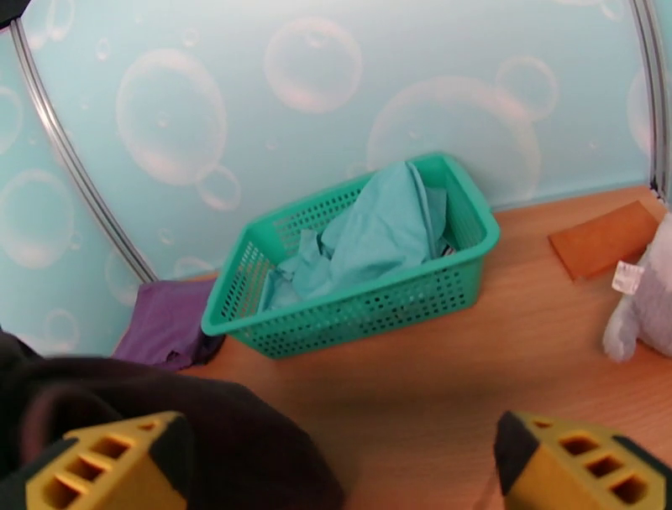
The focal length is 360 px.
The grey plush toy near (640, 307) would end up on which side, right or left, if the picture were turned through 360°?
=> right
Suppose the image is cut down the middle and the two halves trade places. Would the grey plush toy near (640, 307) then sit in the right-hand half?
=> no
